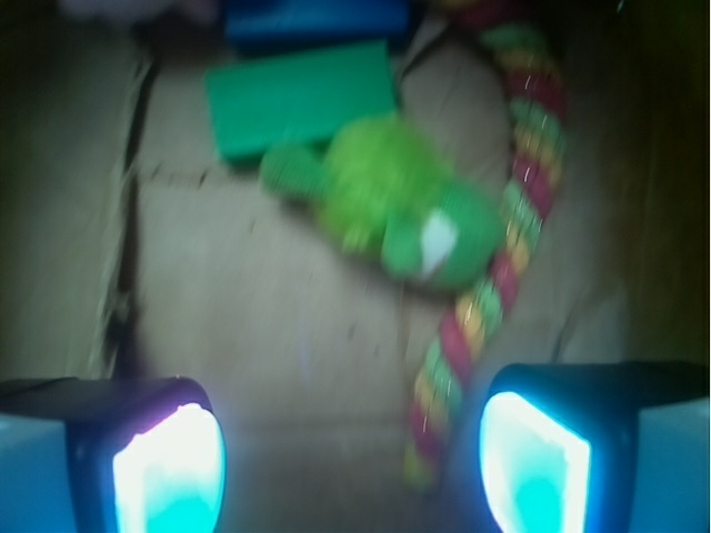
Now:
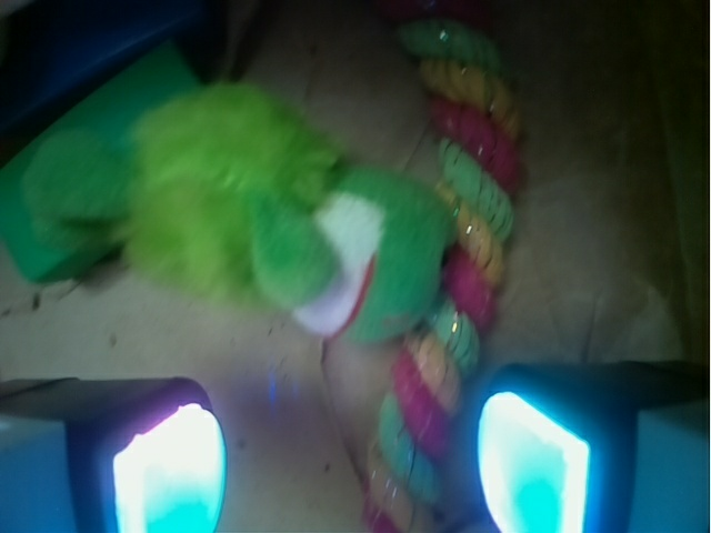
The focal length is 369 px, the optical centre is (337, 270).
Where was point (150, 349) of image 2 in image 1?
[279, 241]
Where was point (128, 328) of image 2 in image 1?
[268, 222]
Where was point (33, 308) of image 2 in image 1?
[199, 184]
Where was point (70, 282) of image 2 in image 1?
[237, 178]
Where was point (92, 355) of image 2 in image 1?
[236, 232]
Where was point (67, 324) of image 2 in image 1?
[224, 205]
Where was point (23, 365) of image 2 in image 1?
[178, 223]
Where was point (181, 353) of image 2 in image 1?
[299, 251]
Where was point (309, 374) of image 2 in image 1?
[379, 293]
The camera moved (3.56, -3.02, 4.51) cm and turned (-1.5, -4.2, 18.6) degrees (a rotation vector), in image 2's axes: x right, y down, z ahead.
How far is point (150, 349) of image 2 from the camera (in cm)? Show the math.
Same point in image 1: (279, 241)
Lens distortion: small
Corrected for the turn = (279, 241) rotated by (1.5, 4.2, -18.6) degrees = (298, 247)
Parallax in x = 298 − 150 = 148 px
Pixels from centre = 298 − 337 = -39 px
Depth = (focal length × move right − pixels from centre × move ahead) ÷ parallax = (369 × 3.56 − (-39) × 4.51) ÷ 148 = (1313.64 − (-175.89)) ÷ 148 = 1489.53 ÷ 148 = 10.1 cm
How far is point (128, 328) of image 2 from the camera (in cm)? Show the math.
Same point in image 1: (268, 222)
Lens distortion: small
Corrected for the turn = (268, 222) rotated by (1.5, 4.2, -18.6) degrees = (282, 233)
Parallax in x = 282 − 128 = 154 px
Pixels from centre = 282 − 337 = -55 px
Depth = (focal length × move right − pixels from centre × move ahead) ÷ parallax = (369 × 3.56 − (-55) × 4.51) ÷ 154 = (1313.64 − (-248.05)) ÷ 154 = 1561.69 ÷ 154 = 10.1 cm
